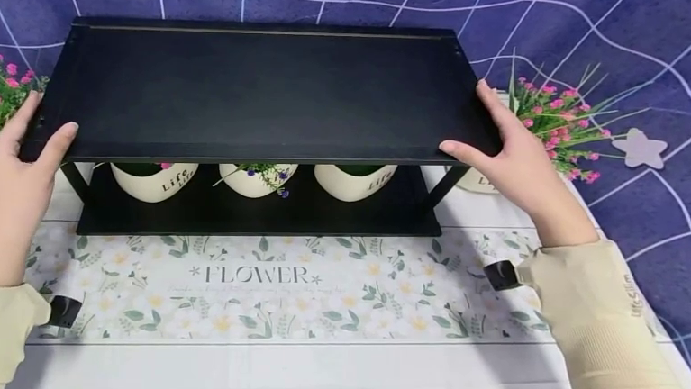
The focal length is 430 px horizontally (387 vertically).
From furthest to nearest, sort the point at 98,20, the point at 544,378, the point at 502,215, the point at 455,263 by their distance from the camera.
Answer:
the point at 502,215
the point at 455,263
the point at 544,378
the point at 98,20

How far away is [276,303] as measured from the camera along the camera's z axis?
1.656 feet

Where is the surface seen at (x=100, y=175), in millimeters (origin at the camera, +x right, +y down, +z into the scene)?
(-322, -26, 523)

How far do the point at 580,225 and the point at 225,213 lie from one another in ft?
1.308

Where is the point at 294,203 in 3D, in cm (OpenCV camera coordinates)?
(-7.1, 1.5, 60.0)

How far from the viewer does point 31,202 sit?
31.5 cm

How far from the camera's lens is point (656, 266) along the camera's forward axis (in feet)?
1.976

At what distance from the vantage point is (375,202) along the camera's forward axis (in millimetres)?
608

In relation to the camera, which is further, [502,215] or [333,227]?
[502,215]

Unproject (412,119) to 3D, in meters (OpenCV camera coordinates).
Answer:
(0.066, -0.085, 0.447)

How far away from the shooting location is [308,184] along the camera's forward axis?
61.0 cm

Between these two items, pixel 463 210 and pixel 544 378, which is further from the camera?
pixel 463 210

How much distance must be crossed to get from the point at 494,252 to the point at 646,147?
0.793 feet

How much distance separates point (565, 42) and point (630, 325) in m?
0.463

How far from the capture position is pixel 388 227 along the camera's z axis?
0.592 m

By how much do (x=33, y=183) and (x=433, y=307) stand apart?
45.2cm

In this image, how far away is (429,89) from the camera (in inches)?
18.75

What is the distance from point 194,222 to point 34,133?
25.9 cm

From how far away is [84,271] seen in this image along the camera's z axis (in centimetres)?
47.2

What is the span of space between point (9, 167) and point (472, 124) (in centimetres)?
43.2

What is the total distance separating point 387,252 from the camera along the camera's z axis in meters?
0.576

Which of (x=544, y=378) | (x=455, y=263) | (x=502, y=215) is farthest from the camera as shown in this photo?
(x=502, y=215)
